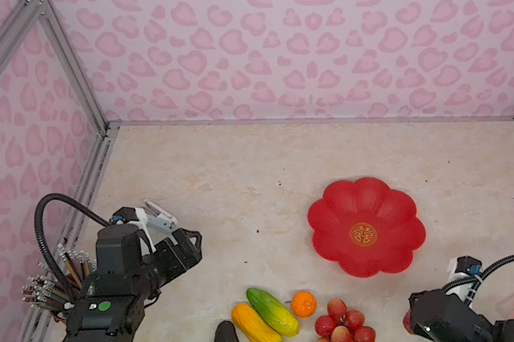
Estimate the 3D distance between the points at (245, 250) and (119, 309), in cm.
43.2
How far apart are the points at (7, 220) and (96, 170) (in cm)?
29.6
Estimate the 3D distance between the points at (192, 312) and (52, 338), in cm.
27.2
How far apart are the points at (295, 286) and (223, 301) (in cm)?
15.3
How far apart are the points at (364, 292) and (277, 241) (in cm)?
21.9
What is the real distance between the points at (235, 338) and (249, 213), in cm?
29.8
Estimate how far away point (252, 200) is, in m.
1.073
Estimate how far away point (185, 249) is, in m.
0.738
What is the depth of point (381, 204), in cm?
103.5
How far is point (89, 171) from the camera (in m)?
1.187
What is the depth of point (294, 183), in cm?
110.1
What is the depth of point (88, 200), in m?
1.099
